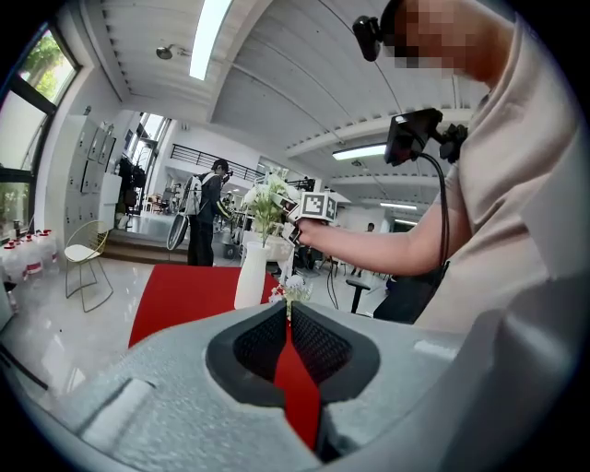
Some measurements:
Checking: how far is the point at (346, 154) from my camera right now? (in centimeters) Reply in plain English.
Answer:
In camera coordinates, the point at (346, 154) has a depth of 217.1 centimeters.
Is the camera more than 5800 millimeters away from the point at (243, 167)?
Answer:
yes
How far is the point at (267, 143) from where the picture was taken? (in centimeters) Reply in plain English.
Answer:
The estimated depth of the point at (267, 143) from the camera is 296.8 centimeters.
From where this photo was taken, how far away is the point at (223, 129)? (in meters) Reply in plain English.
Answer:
Along the camera's viewing axis, the point at (223, 129) is 2.334 meters out.
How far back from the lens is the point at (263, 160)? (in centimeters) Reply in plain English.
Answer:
The point at (263, 160) appears at a camera distance of 833.9 centimeters.
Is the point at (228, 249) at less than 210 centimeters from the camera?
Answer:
no
